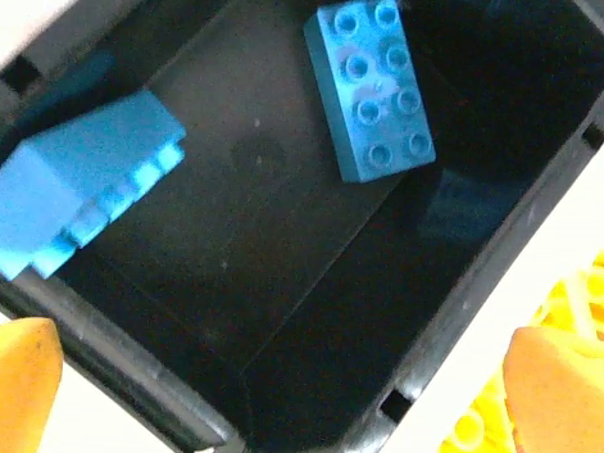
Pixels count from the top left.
what in-plane offset gets the end effector aligned with the blue lego located at (358,46) in the wrist cam view
(in m) Use signs: + is right and down.
(+0.027, -0.029)
How far to the side of the end effector does the black bin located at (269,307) lie? (in m) Positive means right.
-0.005
Give the along-axis distance from the fingertip plane to the blue lego located at (358,46). (in m)
0.115
how far ahead of the gripper tips is the black bin along its axis
(in m)
0.079
